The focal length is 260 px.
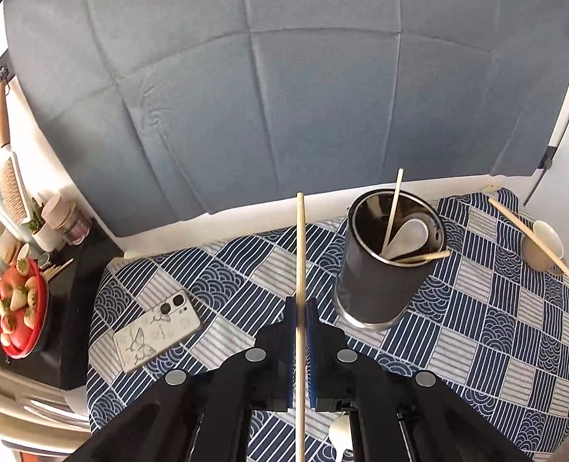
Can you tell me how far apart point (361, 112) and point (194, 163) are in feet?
0.909

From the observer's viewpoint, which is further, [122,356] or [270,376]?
[122,356]

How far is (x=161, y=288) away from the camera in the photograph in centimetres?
39.2

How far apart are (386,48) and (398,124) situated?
0.139 m

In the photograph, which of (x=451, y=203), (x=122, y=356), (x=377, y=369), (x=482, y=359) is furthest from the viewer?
(x=451, y=203)

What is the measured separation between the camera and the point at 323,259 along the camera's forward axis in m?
0.400

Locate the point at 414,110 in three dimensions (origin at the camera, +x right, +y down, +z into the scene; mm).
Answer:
(214, -204, 353)

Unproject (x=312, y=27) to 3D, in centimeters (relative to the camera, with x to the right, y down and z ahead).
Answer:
(3.1, -25.9, 24.6)

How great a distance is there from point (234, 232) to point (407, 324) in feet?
1.087

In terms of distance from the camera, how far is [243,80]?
29.5cm

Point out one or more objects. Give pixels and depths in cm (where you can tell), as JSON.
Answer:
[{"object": "white spoon", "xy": [411, 234], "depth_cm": 27.1}, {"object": "table", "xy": [507, 346], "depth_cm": 25.7}, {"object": "phone", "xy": [156, 331], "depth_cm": 33.3}, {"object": "chopstick", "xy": [299, 263]}]

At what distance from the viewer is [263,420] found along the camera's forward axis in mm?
256

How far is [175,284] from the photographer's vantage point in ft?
1.298

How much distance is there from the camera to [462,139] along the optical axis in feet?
1.322

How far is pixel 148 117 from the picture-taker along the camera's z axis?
0.308m

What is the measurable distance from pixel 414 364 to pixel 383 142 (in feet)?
1.172

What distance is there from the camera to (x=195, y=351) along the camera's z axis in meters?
0.321

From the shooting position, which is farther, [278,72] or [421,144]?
[421,144]
